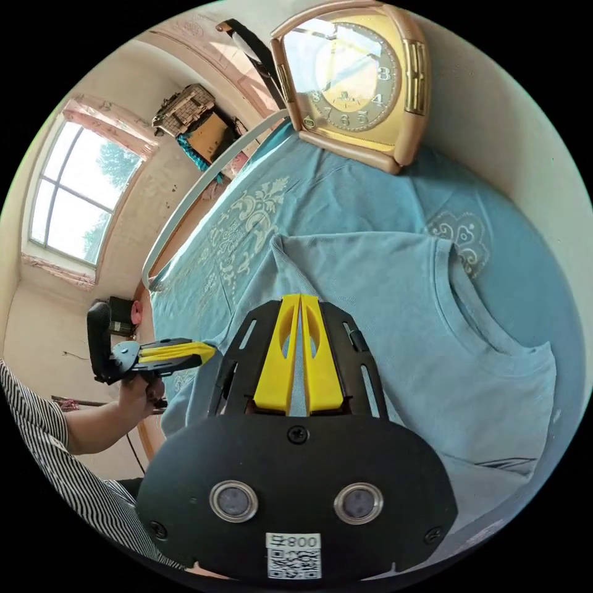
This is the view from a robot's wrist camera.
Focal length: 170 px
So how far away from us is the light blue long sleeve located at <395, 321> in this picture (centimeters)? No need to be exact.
29 cm.
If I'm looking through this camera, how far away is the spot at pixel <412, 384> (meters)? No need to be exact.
0.25 m.
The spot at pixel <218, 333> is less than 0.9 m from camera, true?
Yes.
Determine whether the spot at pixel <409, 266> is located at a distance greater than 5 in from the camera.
Yes.
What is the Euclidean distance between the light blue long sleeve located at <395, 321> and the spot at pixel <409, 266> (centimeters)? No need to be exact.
11 cm.
